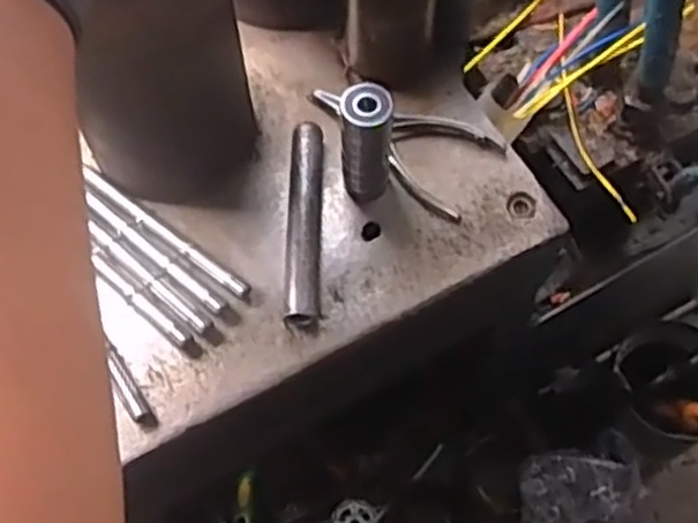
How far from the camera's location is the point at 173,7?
40.8 cm

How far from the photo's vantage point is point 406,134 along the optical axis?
0.57m

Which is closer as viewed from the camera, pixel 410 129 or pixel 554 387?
pixel 410 129

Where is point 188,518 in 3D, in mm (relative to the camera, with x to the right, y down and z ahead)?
(-168, 271, 862)

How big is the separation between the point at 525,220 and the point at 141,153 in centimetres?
25.2

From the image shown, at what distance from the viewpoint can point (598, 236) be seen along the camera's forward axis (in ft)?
2.39

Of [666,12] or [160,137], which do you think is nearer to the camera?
[160,137]

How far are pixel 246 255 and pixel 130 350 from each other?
0.09m

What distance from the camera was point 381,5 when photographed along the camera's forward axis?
53.2 centimetres

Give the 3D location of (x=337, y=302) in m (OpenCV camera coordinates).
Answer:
(-0.007, 0.026, 0.518)

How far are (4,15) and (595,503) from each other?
0.71 metres

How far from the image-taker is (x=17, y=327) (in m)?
0.23

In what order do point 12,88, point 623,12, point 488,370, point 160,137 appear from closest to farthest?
1. point 12,88
2. point 160,137
3. point 623,12
4. point 488,370

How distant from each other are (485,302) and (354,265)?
417mm

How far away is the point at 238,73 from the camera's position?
0.52 metres

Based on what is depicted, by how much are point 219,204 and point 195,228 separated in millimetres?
23

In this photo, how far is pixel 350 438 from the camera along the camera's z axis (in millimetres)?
900

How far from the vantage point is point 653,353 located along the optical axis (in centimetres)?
82.2

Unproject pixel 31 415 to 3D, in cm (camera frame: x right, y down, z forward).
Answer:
(-8.6, 4.2, 22.4)

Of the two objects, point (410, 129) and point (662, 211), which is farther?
point (662, 211)

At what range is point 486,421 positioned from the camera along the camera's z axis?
0.89m

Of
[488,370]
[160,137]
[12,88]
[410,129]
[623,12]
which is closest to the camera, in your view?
[12,88]

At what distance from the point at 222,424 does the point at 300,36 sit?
0.46m
